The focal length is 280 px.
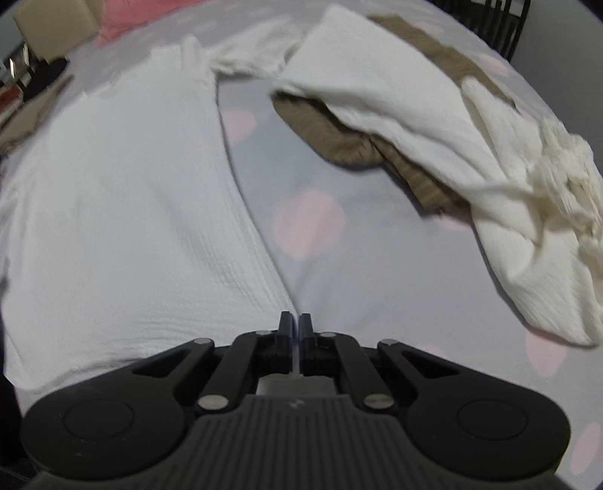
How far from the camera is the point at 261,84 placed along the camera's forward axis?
356 millimetres

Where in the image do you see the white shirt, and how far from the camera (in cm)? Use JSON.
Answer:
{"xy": [132, 196], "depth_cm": 30.1}

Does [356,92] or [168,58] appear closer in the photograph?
[356,92]

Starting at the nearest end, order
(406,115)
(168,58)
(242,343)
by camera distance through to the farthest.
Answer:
(242,343) < (406,115) < (168,58)

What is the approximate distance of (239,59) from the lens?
389 mm

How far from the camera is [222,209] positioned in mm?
276

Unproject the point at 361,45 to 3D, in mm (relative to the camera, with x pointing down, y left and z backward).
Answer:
(-265, -80, -279)

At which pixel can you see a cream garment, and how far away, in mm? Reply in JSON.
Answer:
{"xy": [433, 124], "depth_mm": 225}

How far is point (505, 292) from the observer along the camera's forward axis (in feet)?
0.69

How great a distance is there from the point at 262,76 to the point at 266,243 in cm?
28.6

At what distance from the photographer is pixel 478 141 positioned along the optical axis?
211 millimetres

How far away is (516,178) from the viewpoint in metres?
0.20

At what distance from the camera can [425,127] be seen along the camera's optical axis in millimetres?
228

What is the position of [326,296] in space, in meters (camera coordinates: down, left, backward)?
(0.035, -0.023, -0.232)

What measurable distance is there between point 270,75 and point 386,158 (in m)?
0.24

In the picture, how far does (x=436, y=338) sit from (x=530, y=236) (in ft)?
0.43

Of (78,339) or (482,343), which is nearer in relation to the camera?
(482,343)

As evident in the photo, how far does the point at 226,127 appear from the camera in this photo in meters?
0.32

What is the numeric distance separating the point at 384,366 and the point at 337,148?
0.24 m
